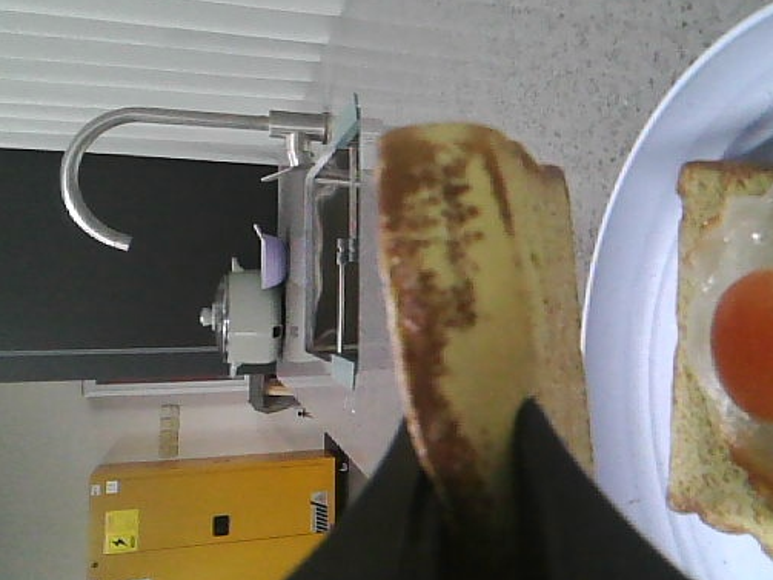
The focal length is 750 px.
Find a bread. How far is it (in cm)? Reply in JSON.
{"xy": [477, 246], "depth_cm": 9.8}
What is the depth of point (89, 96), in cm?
149.2
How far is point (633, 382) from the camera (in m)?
0.287
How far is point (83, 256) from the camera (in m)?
1.920
